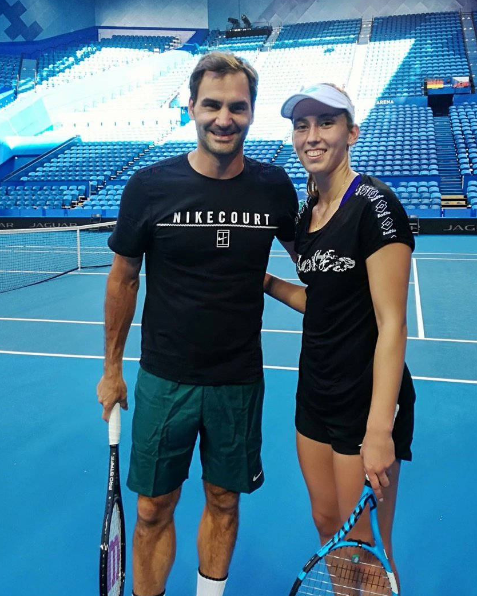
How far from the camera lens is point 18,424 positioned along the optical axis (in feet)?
13.9

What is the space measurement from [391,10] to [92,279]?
89.3 ft

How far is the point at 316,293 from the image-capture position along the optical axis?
6.03 feet

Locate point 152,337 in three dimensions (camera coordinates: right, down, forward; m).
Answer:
(-0.33, 0.15, 2.15)

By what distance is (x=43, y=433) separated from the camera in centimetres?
409

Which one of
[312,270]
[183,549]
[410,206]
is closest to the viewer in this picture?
[312,270]

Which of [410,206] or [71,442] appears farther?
[410,206]

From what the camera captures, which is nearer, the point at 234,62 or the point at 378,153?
the point at 234,62

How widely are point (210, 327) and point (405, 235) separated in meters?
0.78

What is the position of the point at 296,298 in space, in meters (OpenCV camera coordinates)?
(0.23, 0.00, 2.24)

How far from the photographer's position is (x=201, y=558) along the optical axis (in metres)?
2.27

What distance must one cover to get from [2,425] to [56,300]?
174 inches

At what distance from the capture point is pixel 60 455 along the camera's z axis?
12.4ft

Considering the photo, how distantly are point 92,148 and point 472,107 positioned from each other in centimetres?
1577

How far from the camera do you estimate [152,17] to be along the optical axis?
32.2 metres

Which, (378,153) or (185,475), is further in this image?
(378,153)

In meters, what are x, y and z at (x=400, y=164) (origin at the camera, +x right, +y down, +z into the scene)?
(5.36, -4.44, 18.38)

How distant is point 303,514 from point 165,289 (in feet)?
5.68

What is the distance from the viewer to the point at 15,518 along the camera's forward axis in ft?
10.2

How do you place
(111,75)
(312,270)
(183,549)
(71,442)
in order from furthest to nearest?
(111,75) > (71,442) > (183,549) > (312,270)

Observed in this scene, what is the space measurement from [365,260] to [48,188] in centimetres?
2112

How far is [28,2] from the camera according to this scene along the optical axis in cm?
2806

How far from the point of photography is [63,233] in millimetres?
19241
